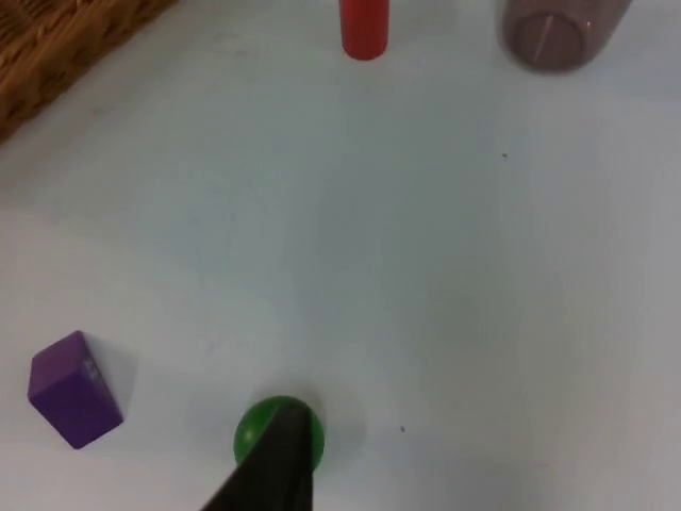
the green ball range from camera (centimeters)	31
the basket near x=53, y=39 / the red cylinder near x=363, y=16 distance (centimeters)	17
length (the purple block) (centimeters)	6
the purple block depth from viewpoint (centimeters)	33
